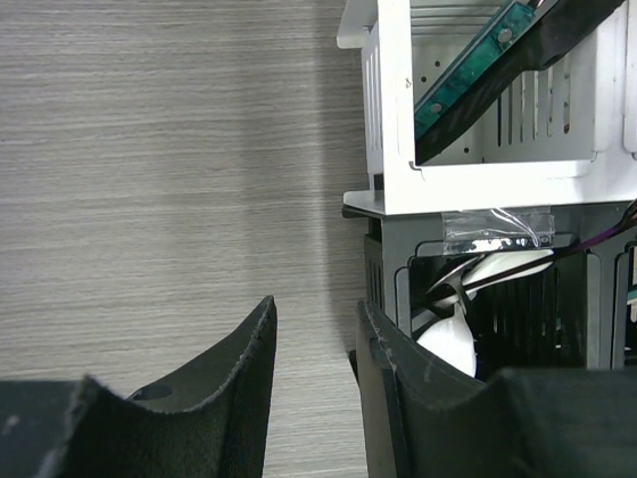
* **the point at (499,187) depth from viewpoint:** 0.173 metres.
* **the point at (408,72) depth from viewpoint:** 0.167 metres.
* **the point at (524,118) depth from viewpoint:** 0.226 metres.
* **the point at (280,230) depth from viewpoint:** 0.297 metres.
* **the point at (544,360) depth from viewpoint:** 0.212 metres.
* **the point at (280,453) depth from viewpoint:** 0.313 metres.
